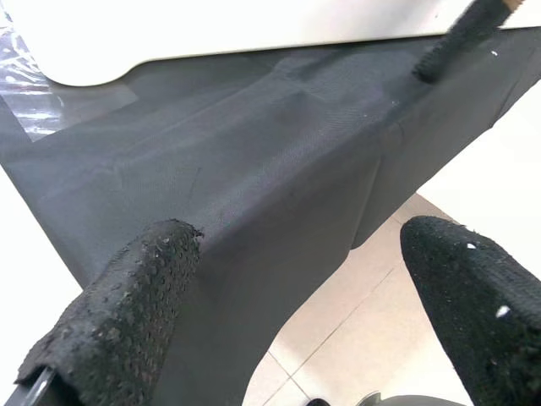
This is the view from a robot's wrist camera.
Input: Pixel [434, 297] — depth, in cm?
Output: 8.2 centimetres.
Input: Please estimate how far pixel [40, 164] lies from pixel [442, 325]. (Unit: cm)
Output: 17.7 centimetres
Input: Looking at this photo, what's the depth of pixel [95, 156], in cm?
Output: Looks like 16.7 centimetres.
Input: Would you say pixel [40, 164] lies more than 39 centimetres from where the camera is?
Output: No
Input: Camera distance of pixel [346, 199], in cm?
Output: Pixel [346, 199] sits about 21.0 centimetres away.
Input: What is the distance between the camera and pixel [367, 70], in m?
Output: The depth is 0.232 metres.
